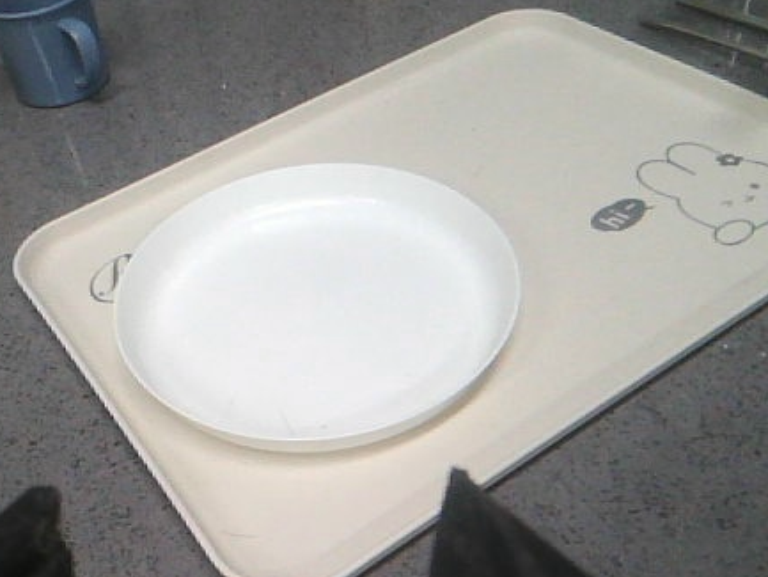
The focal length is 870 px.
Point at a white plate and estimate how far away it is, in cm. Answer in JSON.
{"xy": [313, 309], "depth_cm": 40.8}
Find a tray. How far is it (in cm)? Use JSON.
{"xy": [655, 194], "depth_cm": 43.3}
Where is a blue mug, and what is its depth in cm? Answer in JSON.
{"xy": [36, 9], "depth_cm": 57.8}
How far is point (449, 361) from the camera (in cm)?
37.2
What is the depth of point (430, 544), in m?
0.316
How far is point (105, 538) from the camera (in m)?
0.339
